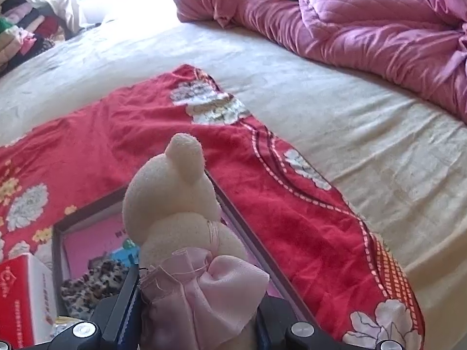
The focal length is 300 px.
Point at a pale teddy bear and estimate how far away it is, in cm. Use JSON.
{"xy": [198, 339], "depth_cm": 8.1}
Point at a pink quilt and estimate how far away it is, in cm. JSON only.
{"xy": [384, 9], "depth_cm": 48.8}
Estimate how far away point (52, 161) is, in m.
0.57
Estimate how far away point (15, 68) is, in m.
1.53
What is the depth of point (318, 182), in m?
0.35
